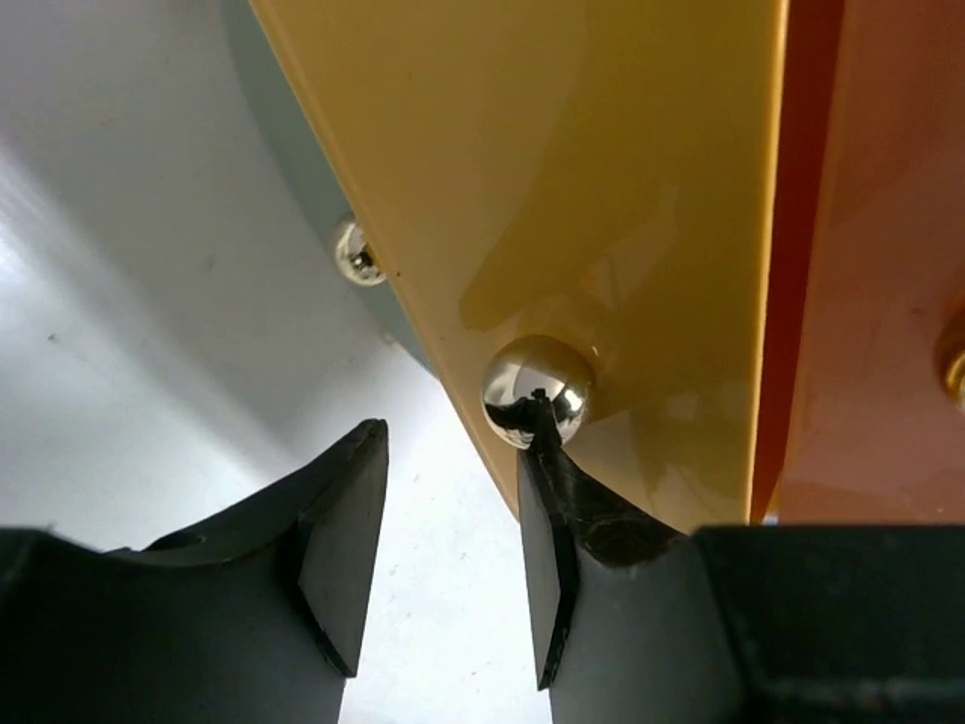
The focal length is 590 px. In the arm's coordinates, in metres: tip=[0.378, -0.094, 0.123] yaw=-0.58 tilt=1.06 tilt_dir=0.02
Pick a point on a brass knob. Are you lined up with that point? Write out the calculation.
Brass knob: pixel (534, 370)
Spot straight below the gripper: (199, 352)
Error right in the picture ≈ -0.004 m
Error up in the picture ≈ 0.025 m (as if seen from straight overhead; perspective puts the point's pixel below the landing spot)
Picture right, in the arm's axes = (cos(yaw), sin(yaw)) = (cos(-0.58), sin(-0.58)) = (0.836, -0.548)
Picture up, in the arm's axes = (-sin(yaw), cos(yaw)) = (0.548, 0.836)
Move = error right · picture right + error up · picture up = -0.004 · (0.836, -0.548) + 0.025 · (0.548, 0.836) = (0.010, 0.023) m
Target = tip + move = (0.378, -0.094) + (0.010, 0.023) = (0.388, -0.071) m
Length of the move = √(0.010² + 0.023²) = 0.025 m
Lined up (within 0.02 m)? 0.025 ≥ 0.02, so no
